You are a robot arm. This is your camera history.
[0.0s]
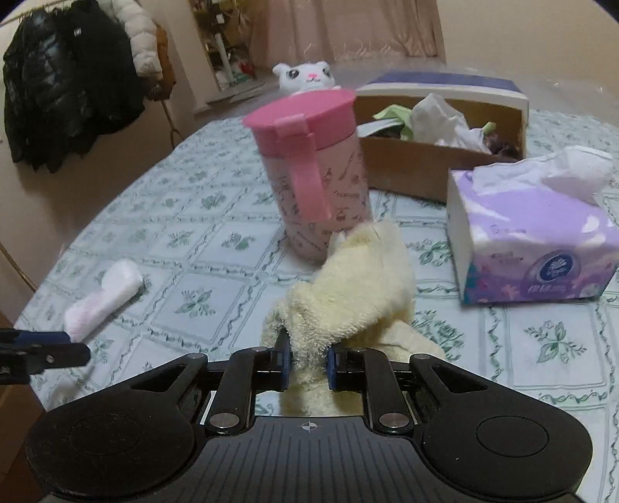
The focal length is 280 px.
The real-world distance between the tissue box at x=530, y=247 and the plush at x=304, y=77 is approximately 541 millimeters.
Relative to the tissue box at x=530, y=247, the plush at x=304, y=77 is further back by 359 millimeters.
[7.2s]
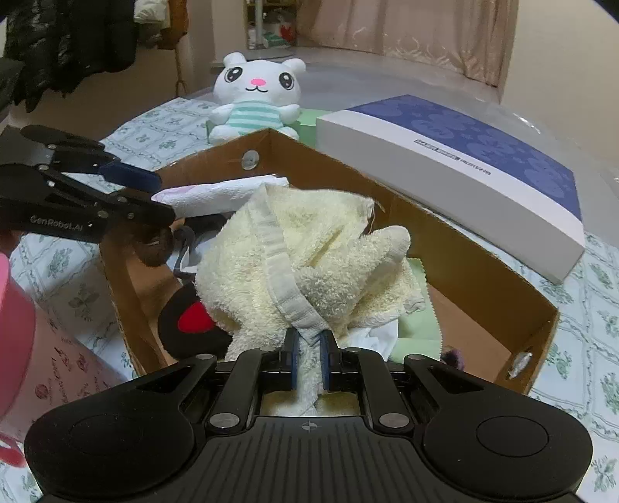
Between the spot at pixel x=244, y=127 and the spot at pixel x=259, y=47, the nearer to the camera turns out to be the spot at pixel x=244, y=127.
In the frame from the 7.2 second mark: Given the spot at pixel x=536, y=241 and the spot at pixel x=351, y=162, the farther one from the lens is the spot at pixel x=351, y=162.
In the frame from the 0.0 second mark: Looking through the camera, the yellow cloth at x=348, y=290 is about 132 millimeters away.
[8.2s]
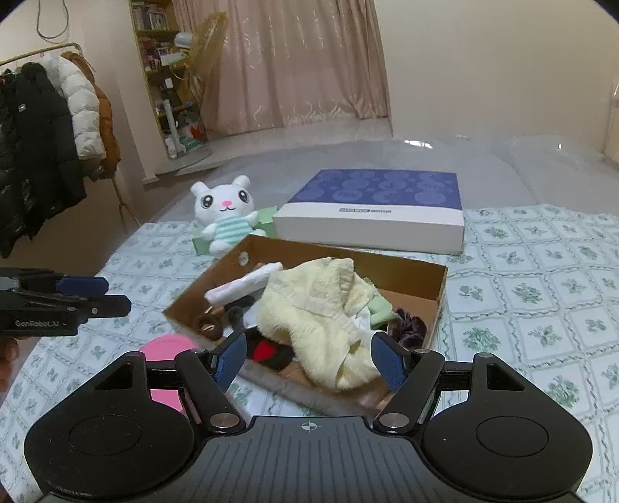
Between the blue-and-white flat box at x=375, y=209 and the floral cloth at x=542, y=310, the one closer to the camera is the floral cloth.
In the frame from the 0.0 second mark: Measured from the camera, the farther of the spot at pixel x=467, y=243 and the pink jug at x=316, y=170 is the pink jug at x=316, y=170.
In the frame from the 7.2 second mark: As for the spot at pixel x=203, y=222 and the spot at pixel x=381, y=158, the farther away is the spot at pixel x=381, y=158.
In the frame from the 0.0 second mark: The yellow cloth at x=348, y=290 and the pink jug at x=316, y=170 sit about 98 millimeters from each other.
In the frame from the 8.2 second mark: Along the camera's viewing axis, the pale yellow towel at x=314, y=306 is 324 millimeters out.
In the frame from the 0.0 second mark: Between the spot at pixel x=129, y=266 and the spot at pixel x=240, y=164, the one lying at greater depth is the spot at pixel x=240, y=164.
